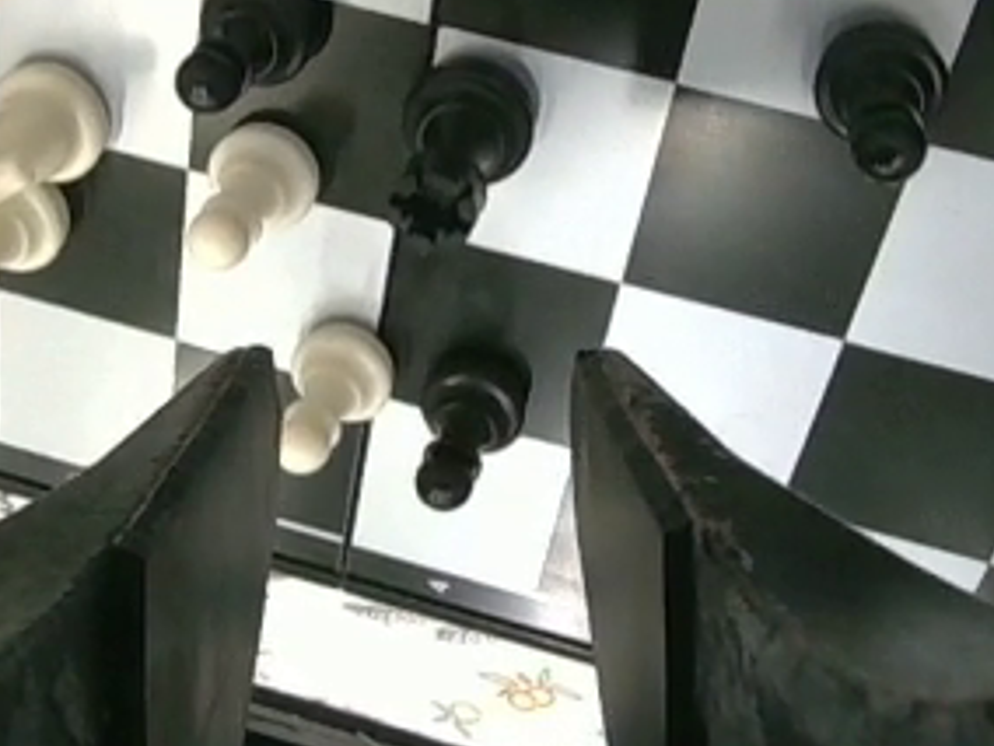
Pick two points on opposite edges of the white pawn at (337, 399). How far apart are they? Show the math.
True span ≈ 2.2 cm
Edge pixels: (327, 461), (351, 319)
Span in the image = √((351 − 327)² + (461 − 319)²) = 144 px
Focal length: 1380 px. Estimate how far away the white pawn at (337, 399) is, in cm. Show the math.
Distance = focal length × true span / span in the image = 1380 × 2.2 / 144 = 21.1 cm
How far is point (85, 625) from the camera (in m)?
0.079
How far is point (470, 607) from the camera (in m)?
0.232
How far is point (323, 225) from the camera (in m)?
0.200
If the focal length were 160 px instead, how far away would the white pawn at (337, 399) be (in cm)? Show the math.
Distance = focal length × true span / span in the image = 160 × 2.2 / 144 = 2.4 cm
